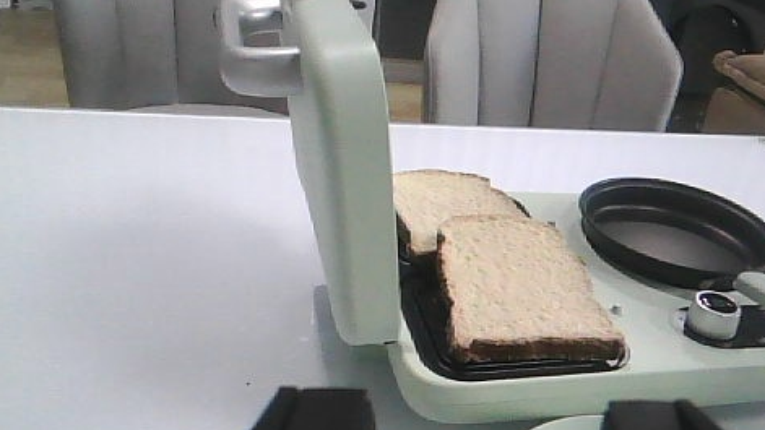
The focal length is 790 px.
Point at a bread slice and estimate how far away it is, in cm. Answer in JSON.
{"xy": [517, 288], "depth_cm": 50.7}
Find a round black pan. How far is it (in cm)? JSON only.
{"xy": [676, 234], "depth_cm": 68.2}
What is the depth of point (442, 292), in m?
0.51
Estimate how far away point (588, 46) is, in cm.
147.7
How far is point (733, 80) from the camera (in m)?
1.95
